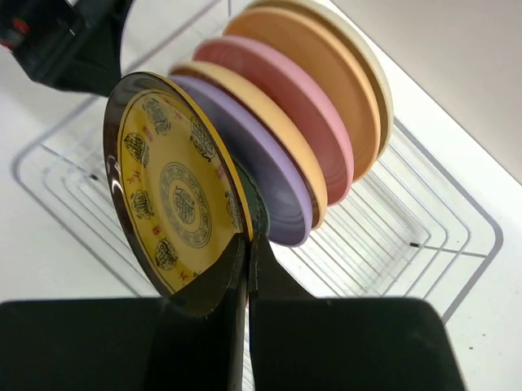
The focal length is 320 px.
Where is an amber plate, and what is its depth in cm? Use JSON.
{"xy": [178, 193], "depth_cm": 19.9}
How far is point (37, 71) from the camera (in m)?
0.198
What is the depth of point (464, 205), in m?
0.475
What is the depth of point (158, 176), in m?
0.208
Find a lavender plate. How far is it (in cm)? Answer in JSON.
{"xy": [249, 142], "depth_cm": 23.1}
